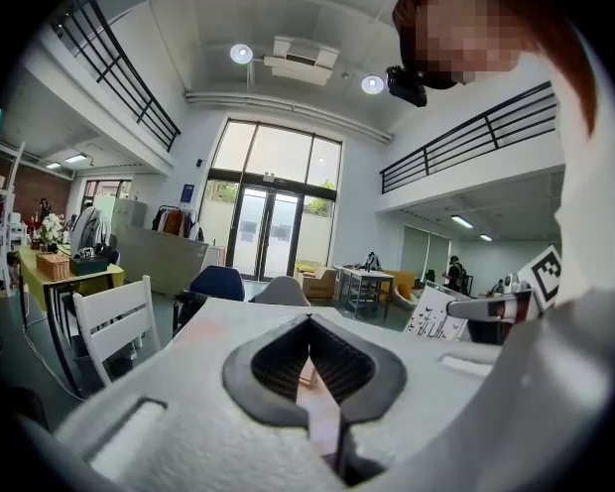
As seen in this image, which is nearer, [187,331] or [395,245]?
[187,331]

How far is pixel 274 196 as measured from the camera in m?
3.767

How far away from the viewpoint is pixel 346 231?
12.900ft

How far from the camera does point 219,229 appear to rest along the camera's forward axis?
3.452m

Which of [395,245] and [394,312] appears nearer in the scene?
[394,312]

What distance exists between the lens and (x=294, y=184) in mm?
3808

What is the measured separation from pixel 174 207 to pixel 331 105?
5.035 meters

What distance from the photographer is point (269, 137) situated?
3.680 metres

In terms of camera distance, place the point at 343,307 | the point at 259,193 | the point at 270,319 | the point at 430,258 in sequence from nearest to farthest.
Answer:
the point at 270,319
the point at 343,307
the point at 259,193
the point at 430,258

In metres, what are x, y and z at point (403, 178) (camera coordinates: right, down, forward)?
(2.506, -1.779, 3.314)

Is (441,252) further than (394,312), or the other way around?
(441,252)

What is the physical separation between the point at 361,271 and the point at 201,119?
568.1cm

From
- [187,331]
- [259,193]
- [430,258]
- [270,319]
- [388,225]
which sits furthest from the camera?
[430,258]

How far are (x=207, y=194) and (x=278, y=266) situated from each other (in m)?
2.639

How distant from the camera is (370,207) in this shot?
13.380 ft

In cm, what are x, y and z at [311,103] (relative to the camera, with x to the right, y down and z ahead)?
(10.9, -404.3, 326.8)

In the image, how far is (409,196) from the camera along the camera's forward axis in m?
2.960

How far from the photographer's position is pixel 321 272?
319.1 centimetres

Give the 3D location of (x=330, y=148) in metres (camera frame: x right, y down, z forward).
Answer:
(0.705, -2.994, 4.058)

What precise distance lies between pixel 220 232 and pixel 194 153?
2.210m

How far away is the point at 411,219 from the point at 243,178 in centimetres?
537.5

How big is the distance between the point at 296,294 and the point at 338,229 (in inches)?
112.32

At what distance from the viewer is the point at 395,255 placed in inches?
171.91
